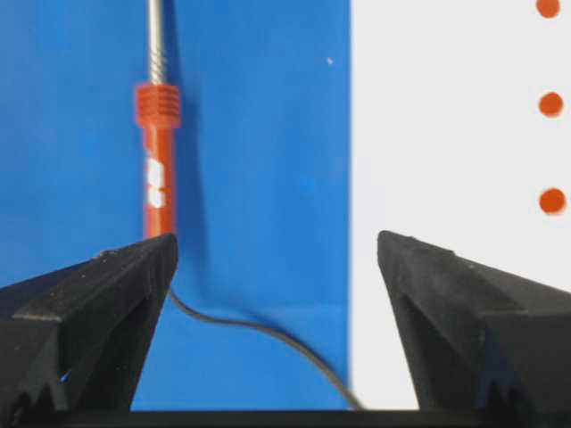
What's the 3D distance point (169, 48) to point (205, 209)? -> 10.2 cm.
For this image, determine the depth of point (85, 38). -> 35.5 cm.
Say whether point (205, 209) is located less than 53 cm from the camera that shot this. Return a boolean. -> True
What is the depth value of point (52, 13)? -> 35.3 cm.
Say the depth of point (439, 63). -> 36.8 cm.
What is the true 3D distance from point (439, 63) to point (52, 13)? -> 24.2 cm.
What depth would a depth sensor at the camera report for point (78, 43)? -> 35.5 cm.
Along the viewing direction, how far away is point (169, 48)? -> 35.6 cm.
